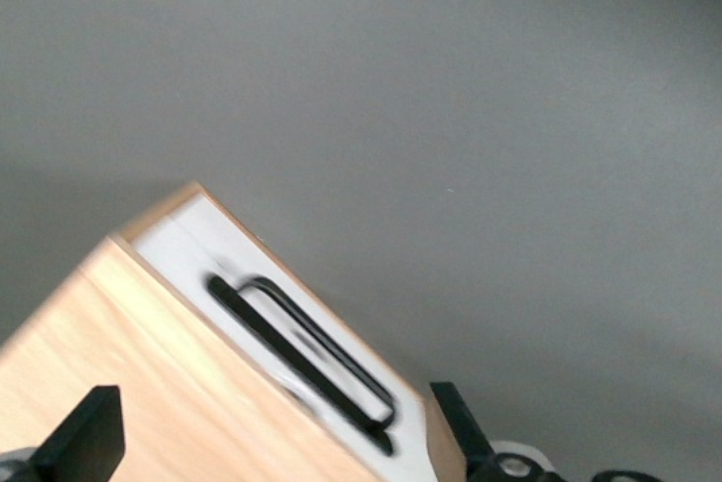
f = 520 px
Moving forward 54 cm along where it's aimed, does the hand stay short of the black handle @ <221, 292>? (Y/N)
N

The black handle @ <221, 292> - right of the hand or not? (Y/N)
N

